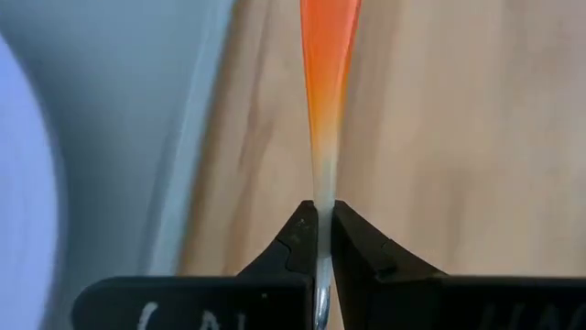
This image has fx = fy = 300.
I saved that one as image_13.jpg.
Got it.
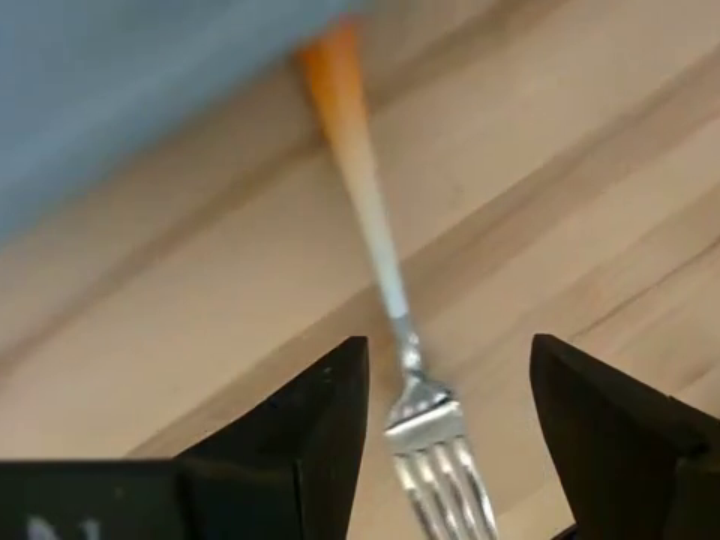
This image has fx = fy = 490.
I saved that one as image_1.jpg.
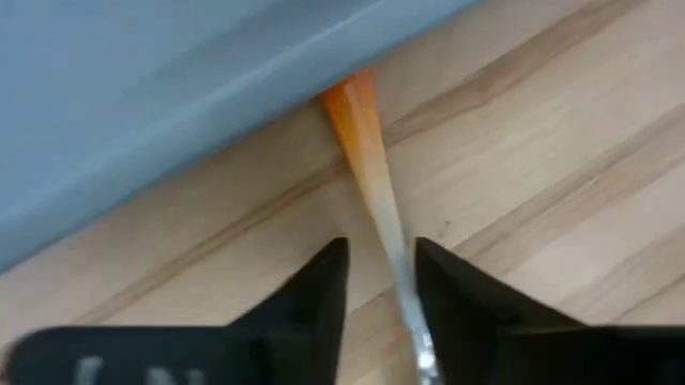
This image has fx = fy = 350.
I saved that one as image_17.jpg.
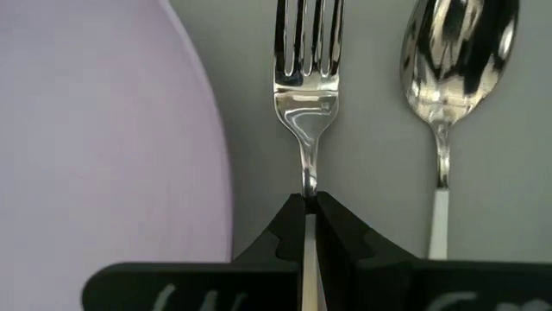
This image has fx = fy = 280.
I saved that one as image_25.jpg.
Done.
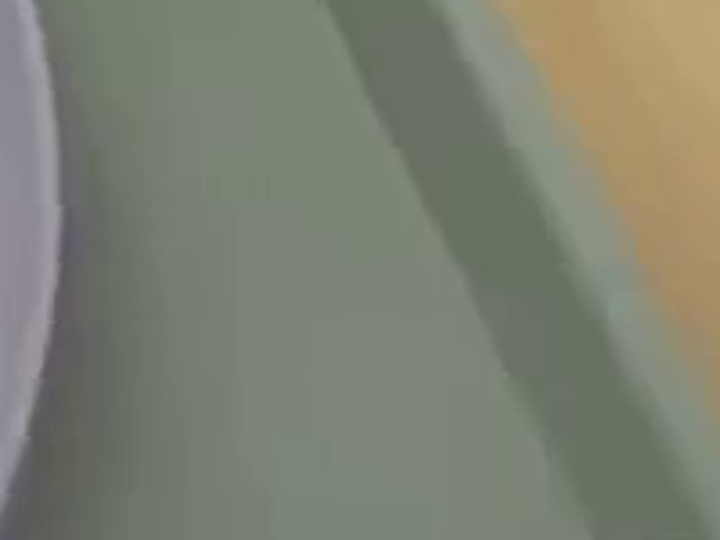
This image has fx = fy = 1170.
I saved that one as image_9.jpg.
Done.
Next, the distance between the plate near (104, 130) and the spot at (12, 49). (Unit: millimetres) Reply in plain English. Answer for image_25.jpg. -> approx 66 millimeters
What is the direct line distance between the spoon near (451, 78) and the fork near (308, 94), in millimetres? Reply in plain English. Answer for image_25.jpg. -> It comes to 53 millimeters.
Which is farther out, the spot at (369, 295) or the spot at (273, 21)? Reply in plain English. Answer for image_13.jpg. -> the spot at (273, 21)
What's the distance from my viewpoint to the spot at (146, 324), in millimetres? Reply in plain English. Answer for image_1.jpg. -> The camera is 128 millimeters from the spot at (146, 324).
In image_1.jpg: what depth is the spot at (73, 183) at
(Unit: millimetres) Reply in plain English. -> Its depth is about 112 millimeters.
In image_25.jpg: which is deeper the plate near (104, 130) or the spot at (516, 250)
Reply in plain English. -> My answer is the plate near (104, 130).
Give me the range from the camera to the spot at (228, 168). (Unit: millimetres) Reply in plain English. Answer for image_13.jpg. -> Around 134 millimeters.
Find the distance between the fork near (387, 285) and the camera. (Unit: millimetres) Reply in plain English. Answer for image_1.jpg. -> Looks like 142 millimeters.
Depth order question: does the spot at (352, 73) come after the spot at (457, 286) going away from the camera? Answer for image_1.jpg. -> no
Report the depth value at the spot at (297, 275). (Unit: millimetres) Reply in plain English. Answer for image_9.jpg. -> Around 207 millimeters.
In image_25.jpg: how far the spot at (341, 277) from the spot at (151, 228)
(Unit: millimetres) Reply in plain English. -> roughly 102 millimeters
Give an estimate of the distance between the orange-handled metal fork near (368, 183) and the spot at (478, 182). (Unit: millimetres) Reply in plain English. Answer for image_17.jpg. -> The distance is about 36 millimeters.
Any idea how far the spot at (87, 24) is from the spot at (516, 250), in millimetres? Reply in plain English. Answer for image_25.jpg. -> Somewhere around 212 millimeters.
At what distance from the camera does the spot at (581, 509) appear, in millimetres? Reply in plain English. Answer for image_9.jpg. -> 193 millimeters from the camera.
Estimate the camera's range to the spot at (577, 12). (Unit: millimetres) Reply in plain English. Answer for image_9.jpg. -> The spot at (577, 12) sits about 224 millimeters away.
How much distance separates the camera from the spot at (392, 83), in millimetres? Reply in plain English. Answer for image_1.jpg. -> I'd estimate 117 millimeters.
